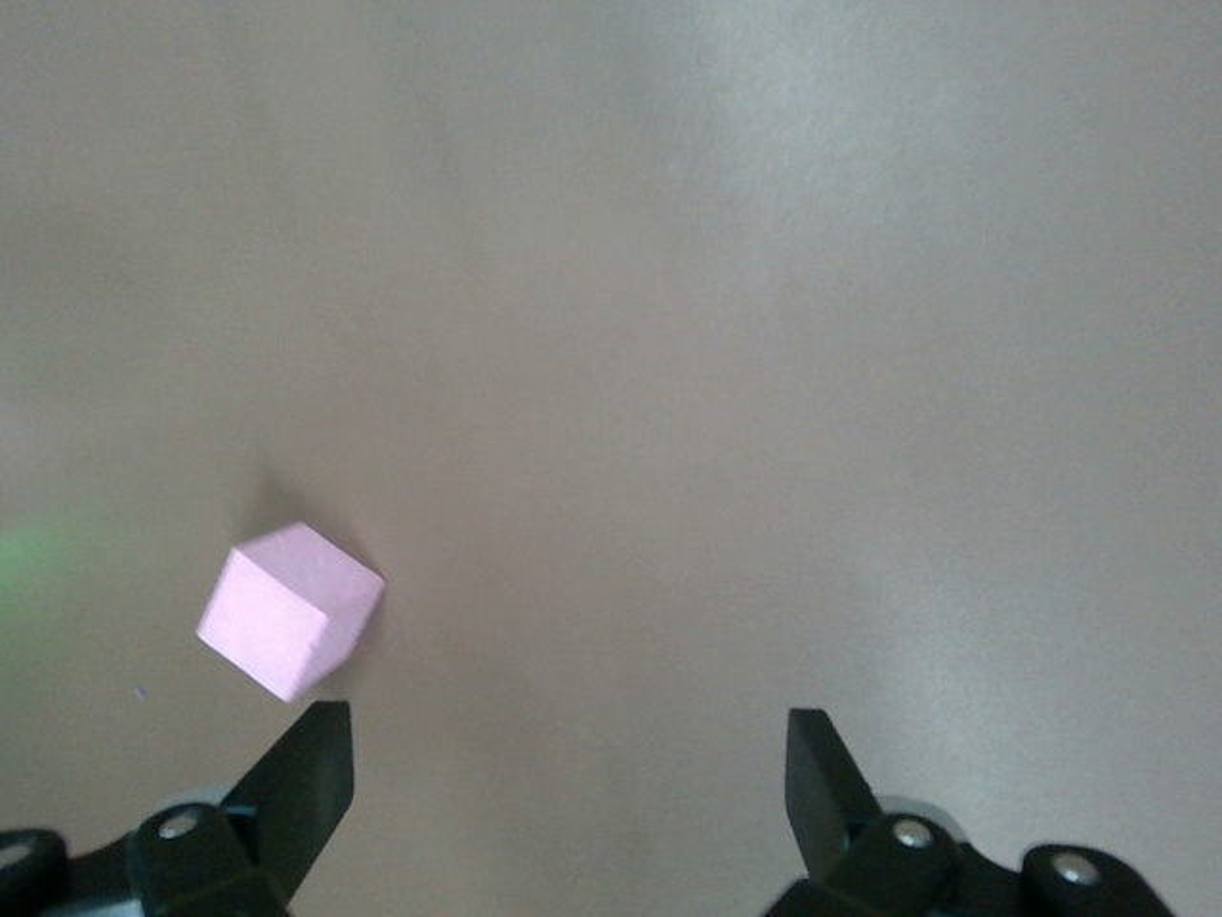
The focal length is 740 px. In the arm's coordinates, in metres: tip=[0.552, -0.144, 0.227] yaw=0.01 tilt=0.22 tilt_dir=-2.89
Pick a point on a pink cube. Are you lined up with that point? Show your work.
Pink cube: at (291, 606)
Going straight down, the gripper lands at: (689, 522)
Gap right in the picture ≈ -0.202 m
Gap up in the picture ≈ -0.039 m
Picture right, in the arm's axes = (cos(yaw), sin(yaw)) = (cos(0.01), sin(0.01)) = (1.000, 0.010)
Picture up, in the arm's axes = (-sin(yaw), cos(yaw)) = (-0.010, 1.000)
Move = gap right × picture right + gap up × picture up = -0.202 × (1.000, 0.010) + (-0.039) × (-0.010, 1.000) = (-0.202, -0.041) m
Target = tip + move = (0.552, -0.144) + (-0.202, -0.041) = (0.350, -0.185) m
Distance to move = √((-0.202)² + (-0.041)²) = 0.206 m
Lined up (within 0.02 m)? 0.206 ≥ 0.02, so no
